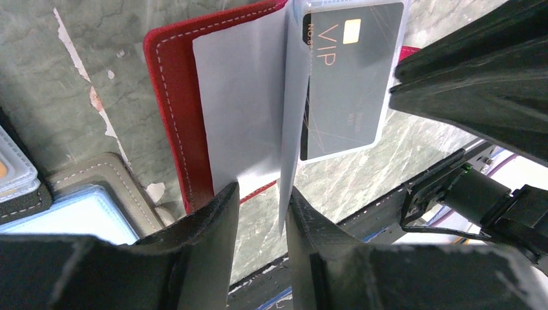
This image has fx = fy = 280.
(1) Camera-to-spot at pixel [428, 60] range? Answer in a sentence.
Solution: It's roughly 4.7 inches from the lens.
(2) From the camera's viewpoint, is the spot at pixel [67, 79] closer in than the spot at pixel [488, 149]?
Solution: Yes
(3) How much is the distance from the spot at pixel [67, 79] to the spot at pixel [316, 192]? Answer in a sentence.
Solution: I get 7.2 inches.
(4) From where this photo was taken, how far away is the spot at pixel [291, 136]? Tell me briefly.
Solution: Close to 5.3 inches.
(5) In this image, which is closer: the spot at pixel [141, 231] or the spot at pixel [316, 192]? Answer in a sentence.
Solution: The closer one is the spot at pixel [141, 231].
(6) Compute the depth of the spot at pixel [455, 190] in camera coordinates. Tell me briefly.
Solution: Roughly 14.7 inches from the viewpoint.
